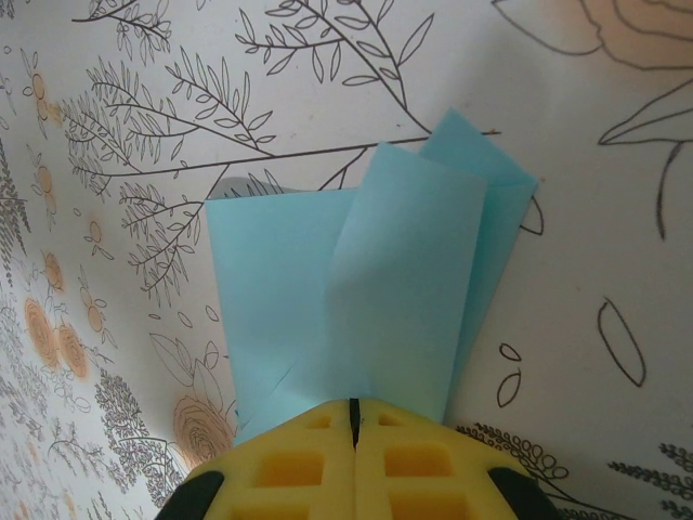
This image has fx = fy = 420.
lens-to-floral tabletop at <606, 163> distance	2.2 inches.
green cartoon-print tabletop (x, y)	Can't see any green cartoon-print tabletop.
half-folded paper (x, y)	<401, 282>
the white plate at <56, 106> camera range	White plate not found.
